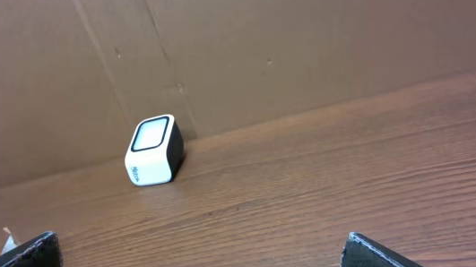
need width of the white barcode scanner -> around 11.6 cm
What is the depth value of the white barcode scanner? -> around 51.4 cm
